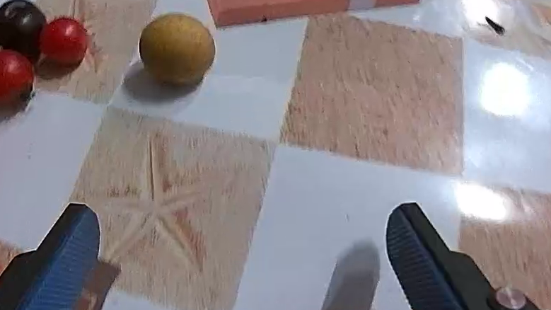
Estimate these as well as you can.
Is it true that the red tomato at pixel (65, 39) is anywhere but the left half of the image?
no
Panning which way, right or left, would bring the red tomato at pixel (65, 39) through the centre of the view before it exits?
left
